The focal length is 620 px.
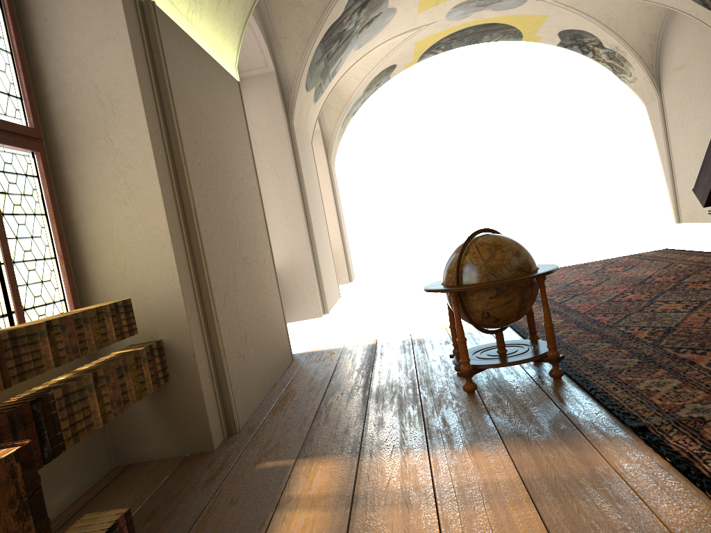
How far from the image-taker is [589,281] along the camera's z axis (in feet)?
36.1

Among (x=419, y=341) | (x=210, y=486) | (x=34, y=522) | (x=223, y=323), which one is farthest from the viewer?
(x=419, y=341)

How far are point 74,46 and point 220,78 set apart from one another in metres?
2.58

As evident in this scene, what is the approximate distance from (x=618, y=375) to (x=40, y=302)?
4.70m

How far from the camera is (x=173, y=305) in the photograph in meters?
5.23

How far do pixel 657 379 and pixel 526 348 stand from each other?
4.13 feet

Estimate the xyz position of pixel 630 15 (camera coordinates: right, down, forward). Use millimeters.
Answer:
(8348, -7985, 18668)

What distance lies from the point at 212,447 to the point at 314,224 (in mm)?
9124

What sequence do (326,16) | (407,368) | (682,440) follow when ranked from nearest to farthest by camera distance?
1. (682,440)
2. (407,368)
3. (326,16)

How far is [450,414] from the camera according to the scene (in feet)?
16.8

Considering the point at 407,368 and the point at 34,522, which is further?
the point at 407,368

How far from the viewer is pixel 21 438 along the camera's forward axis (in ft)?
10.6

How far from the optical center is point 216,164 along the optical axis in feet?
21.8

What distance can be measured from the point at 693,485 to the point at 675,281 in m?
6.94

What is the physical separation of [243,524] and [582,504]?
6.46 feet

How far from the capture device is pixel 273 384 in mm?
7460

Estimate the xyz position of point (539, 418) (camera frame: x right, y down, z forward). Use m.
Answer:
(1.38, 1.05, 4.62)

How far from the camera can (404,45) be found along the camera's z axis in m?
19.1

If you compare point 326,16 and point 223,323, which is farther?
point 326,16

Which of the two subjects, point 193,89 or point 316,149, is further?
point 316,149

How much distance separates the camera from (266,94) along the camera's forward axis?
1282 cm

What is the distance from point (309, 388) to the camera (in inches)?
272

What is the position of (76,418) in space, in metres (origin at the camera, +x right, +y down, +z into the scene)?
(-1.72, 0.86, 3.79)
